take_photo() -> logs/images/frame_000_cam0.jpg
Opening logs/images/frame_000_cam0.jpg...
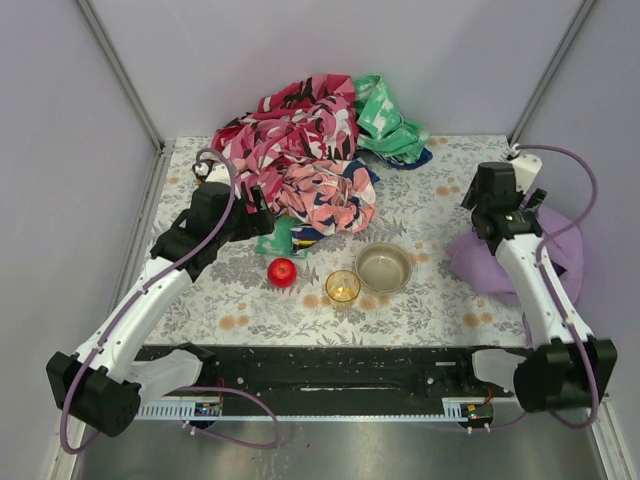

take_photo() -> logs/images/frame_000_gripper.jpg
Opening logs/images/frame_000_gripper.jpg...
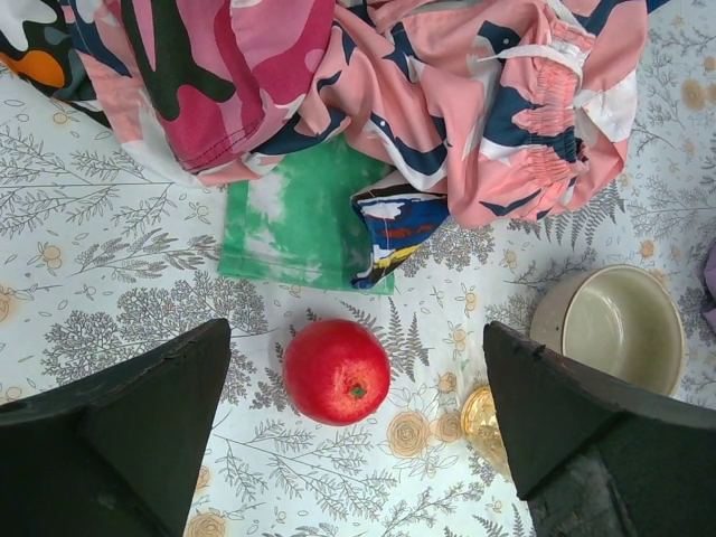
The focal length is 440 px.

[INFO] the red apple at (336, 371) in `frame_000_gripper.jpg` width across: 3.0 in.
